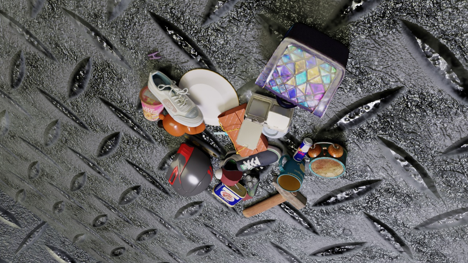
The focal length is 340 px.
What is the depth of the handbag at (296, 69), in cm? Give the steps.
Opposite edges: (323, 33), (286, 101)
Physical size ≈ 20.9 cm
Size in the image = √((323 - 286)² + (101 - 33)²) = 77 px
Distance = focal length × physical size / size in the image = 340 × 20.9 / 77 = 92.3 cm
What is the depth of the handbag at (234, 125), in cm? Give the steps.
Opposite edges: (230, 109), (255, 153)
Physical size ≈ 17.6 cm
Size in the image = √((255 - 230)² + (153 - 109)²) = 51 px
Distance = focal length × physical size / size in the image = 340 × 17.6 / 51 = 117.3 cm
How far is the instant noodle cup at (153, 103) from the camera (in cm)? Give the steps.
Opposite edges: (139, 94), (159, 118)
Physical size ≈ 11.3 cm
Size in the image = √((159 - 139)² + (118 - 94)²) = 31 px
Distance = focal length × physical size / size in the image = 340 × 11.3 / 31 = 123.9 cm
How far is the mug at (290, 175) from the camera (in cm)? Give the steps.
Opposite edges: (288, 155), (288, 191)
Physical size ≈ 12.5 cm
Size in the image = 191 - 155 = 36 px
Distance = focal length × physical size / size in the image = 340 × 12.5 / 36 = 118.1 cm
